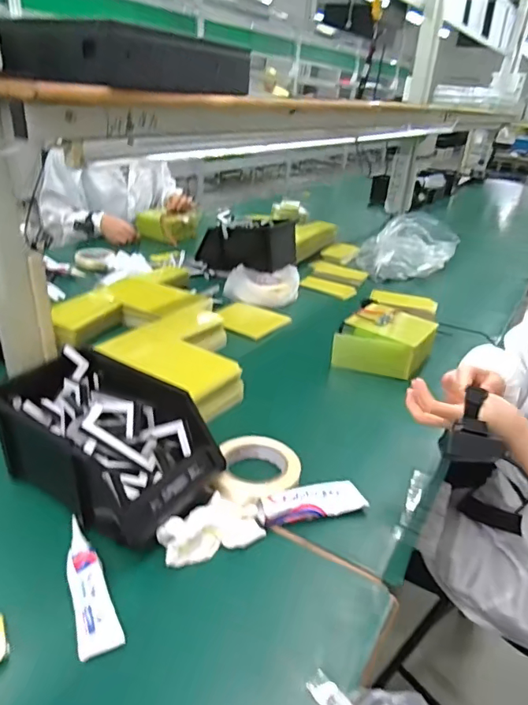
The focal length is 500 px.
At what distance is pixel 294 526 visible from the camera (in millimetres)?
582

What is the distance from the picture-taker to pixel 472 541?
79.3 centimetres

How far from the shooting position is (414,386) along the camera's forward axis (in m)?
0.64

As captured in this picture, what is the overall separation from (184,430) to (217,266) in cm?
79.1

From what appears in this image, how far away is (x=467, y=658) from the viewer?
1.17 m

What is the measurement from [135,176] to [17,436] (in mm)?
1304

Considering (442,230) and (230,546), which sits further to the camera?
(442,230)

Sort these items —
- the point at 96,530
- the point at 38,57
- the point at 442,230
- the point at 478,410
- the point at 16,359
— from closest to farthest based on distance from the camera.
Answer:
the point at 96,530
the point at 478,410
the point at 38,57
the point at 16,359
the point at 442,230

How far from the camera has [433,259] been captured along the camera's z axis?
1443mm

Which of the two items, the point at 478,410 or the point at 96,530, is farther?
the point at 478,410

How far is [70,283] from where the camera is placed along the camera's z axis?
1294 mm

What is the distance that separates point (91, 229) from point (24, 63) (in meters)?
0.91

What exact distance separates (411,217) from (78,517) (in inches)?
56.75

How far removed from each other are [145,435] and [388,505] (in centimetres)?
31.5

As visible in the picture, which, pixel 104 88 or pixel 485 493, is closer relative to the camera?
pixel 104 88

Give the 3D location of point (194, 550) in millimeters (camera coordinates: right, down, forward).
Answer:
(-75, 212, 537)

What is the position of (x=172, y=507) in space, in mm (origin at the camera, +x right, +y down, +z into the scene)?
(-102, 173, 558)

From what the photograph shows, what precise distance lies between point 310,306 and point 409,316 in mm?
373

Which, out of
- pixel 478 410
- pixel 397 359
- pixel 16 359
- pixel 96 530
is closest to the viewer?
pixel 96 530

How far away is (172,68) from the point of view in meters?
0.67

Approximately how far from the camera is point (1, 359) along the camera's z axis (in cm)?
77.8

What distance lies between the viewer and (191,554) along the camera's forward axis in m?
0.53

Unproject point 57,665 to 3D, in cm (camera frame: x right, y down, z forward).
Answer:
(-19.2, 29.2, 46.7)
